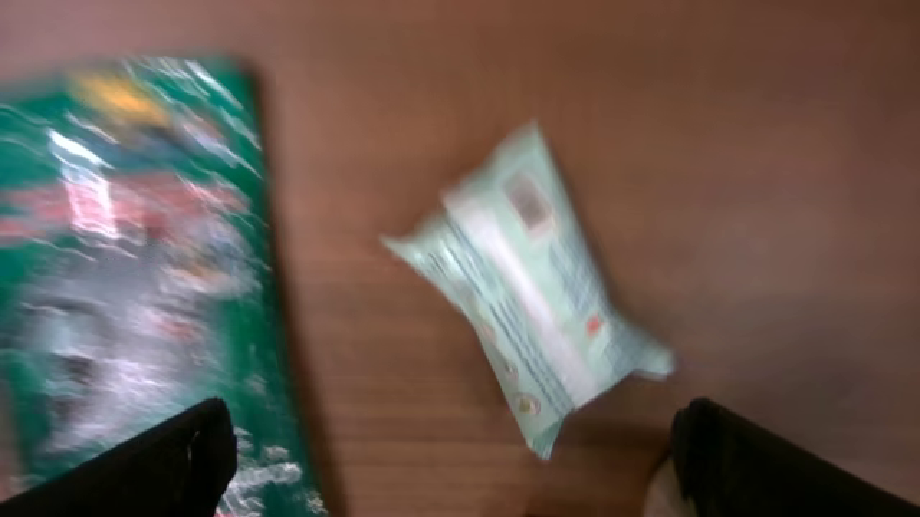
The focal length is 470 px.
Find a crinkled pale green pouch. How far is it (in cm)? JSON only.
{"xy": [499, 250], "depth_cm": 18.4}
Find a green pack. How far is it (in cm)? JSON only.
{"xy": [141, 325], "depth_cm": 19.5}
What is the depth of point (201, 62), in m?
0.195
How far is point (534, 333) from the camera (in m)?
0.186
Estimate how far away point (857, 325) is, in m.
0.231
